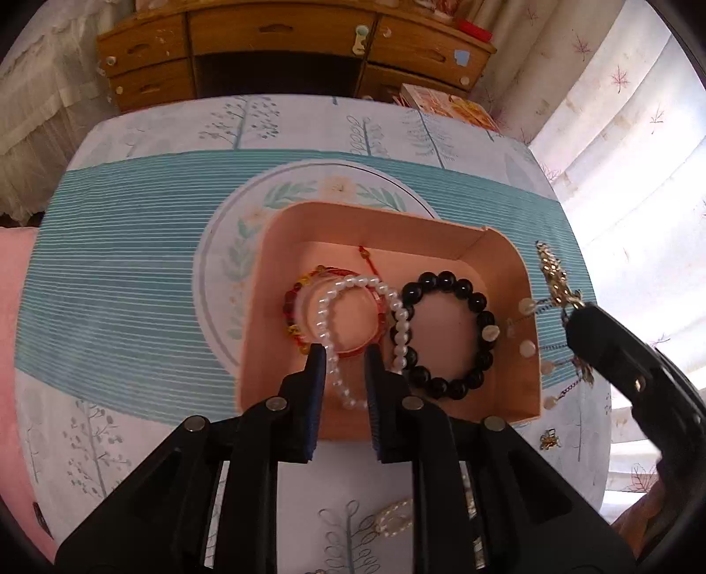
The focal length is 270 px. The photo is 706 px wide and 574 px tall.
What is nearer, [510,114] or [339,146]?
[339,146]

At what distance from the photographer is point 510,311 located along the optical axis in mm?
168

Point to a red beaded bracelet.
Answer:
[290, 309]

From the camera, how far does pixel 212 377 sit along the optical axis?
144mm

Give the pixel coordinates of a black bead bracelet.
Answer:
[476,302]

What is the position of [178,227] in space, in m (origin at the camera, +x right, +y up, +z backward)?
(-0.128, 0.038, -0.176)

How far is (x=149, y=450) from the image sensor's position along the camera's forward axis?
113 millimetres

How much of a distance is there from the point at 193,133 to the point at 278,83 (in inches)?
22.45

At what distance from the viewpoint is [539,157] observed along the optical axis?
0.469 meters

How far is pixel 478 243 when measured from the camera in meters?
0.180

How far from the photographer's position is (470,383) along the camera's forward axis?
0.160 metres

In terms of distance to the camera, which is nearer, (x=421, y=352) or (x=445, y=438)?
(x=445, y=438)

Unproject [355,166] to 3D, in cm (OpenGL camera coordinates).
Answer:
(0.8, 9.9, -22.8)

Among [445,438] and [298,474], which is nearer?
[445,438]

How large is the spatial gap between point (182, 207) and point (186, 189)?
1.9 centimetres

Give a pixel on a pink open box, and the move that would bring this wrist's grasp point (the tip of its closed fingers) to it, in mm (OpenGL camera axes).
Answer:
[507,261], offset (115, 47, -39)

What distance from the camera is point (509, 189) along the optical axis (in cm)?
26.6

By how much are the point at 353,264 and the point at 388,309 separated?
4.0cm

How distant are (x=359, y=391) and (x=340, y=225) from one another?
0.103 m

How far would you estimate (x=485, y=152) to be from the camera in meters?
0.286

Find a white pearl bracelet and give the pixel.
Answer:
(399, 317)
